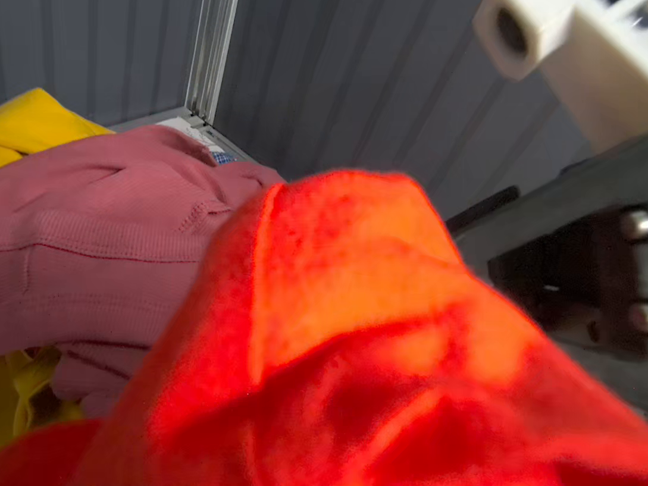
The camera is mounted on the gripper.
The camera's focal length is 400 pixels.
Depth reading at the spot at pixel (440, 81)?
[A] 0.922 m
[B] 0.513 m
B
Could you estimate how far the spot at pixel (7, 32) is from the camera?
[A] 0.376 m
[B] 0.210 m
A
So how far away from us is the spot at pixel (183, 60) in this picture?
[A] 1.032 m
[B] 1.734 m
[C] 0.614 m
[D] 0.366 m
C
Work out how much farther the spot at pixel (545, 28) lies from the camera than the spot at pixel (569, 229) does.
[A] 0.012 m
[B] 0.025 m
[C] 0.006 m
B
Which one is deeper in the image, the spot at pixel (221, 43) or the spot at pixel (636, 112)?
[A] the spot at pixel (221, 43)
[B] the spot at pixel (636, 112)
A
What is the Euclidean distance between the spot at pixel (183, 60) and the spot at pixel (569, 229)?
[A] 5.616 m
[B] 2.709 m
[C] 0.630 m
[D] 1.307 m
C
